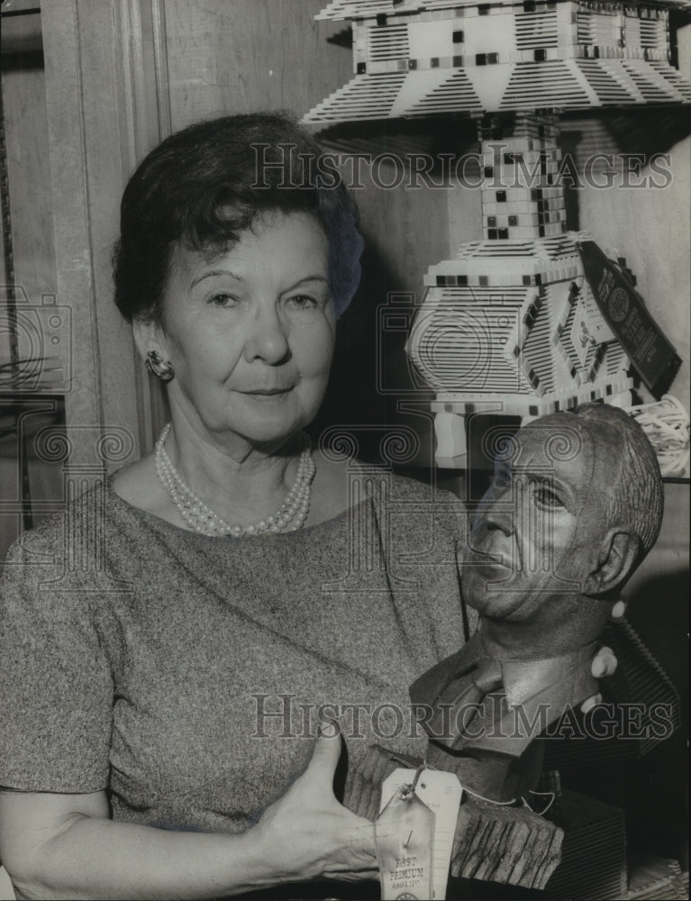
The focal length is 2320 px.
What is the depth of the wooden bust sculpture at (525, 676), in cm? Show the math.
Edge pixels: (519, 430), (544, 889)
Real size ~ 33.0 cm
Size in the image = sqrt((544 - 519)**2 + (889 - 430)**2) = 460 px
Distance = focal length * real size / size in the image = 2320 * 33.0 / 460 = 166.4 cm
